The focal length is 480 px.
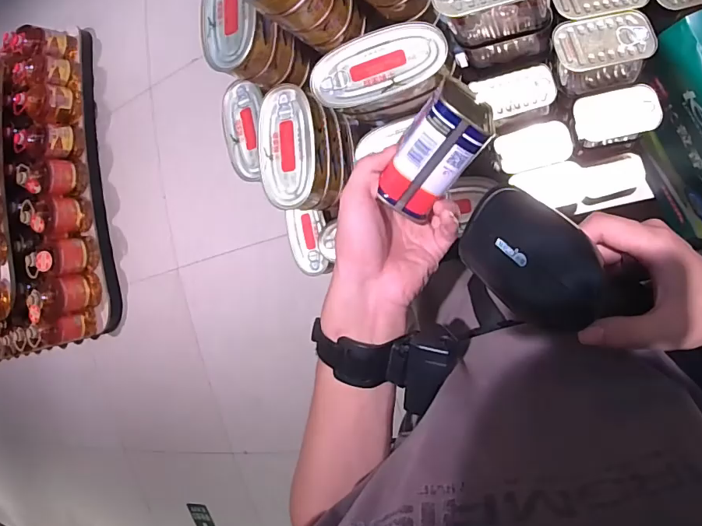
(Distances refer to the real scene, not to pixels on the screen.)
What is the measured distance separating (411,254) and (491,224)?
93 mm

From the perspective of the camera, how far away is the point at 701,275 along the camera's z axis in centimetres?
24.5

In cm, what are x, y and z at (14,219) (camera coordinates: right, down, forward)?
(-145.6, -19.1, 167.4)

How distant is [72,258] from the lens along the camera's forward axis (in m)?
1.79

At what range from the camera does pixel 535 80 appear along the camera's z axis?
0.47m

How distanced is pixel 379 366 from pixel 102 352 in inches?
84.42

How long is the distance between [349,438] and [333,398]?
0.04m

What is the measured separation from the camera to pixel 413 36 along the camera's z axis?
0.44m

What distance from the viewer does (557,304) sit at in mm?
251

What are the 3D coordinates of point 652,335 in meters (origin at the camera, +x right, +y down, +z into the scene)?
(0.178, 0.043, 0.242)

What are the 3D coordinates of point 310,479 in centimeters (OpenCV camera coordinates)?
(-3.7, 17.6, 36.4)

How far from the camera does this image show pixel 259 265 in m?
1.75

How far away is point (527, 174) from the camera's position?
567mm

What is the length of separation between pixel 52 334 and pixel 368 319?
190.7 centimetres

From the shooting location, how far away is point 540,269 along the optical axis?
0.838 feet

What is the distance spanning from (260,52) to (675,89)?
44.0cm

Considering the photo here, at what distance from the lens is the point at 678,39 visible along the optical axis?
1.130 ft
